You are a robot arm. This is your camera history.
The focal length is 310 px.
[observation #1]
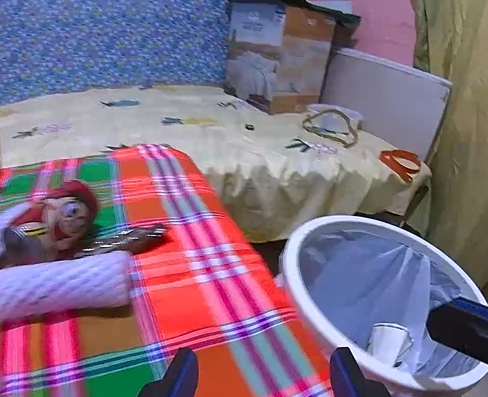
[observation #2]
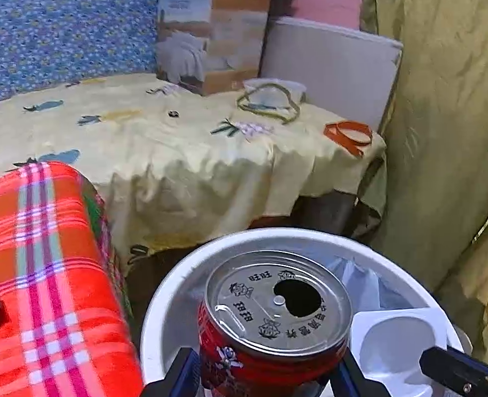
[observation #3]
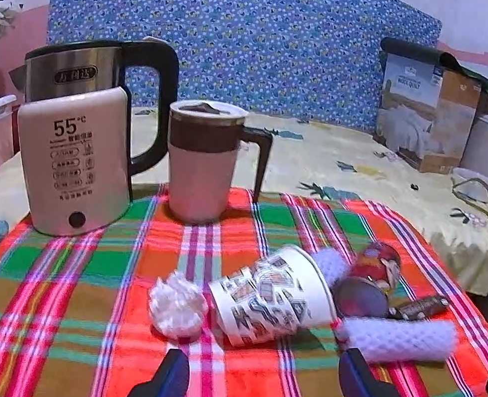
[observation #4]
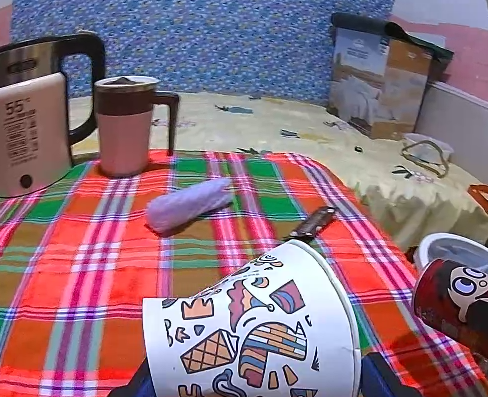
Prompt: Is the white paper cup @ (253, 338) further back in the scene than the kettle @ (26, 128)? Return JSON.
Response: {"value": false}

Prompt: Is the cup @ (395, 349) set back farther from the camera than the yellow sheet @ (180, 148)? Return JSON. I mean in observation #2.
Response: {"value": false}

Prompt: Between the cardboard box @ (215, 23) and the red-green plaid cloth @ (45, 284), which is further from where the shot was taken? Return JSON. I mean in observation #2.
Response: {"value": "cardboard box"}

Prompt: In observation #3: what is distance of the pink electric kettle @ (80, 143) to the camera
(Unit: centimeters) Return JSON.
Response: {"value_cm": 29.1}

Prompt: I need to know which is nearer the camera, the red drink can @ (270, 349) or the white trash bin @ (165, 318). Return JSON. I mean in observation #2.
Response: {"value": "red drink can"}

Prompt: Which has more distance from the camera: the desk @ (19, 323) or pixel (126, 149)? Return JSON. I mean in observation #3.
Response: {"value": "pixel (126, 149)"}

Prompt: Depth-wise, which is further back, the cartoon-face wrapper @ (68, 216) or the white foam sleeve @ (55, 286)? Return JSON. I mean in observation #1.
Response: {"value": "cartoon-face wrapper"}

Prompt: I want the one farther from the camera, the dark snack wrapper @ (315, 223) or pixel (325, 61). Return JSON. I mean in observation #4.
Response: {"value": "pixel (325, 61)"}

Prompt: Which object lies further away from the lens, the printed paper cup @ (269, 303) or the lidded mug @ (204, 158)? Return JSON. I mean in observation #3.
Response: {"value": "lidded mug"}

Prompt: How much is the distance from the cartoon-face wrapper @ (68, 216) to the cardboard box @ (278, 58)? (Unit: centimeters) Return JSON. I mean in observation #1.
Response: {"value_cm": 115.7}

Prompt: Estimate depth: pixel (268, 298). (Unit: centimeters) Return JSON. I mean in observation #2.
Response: {"value_cm": 9.1}

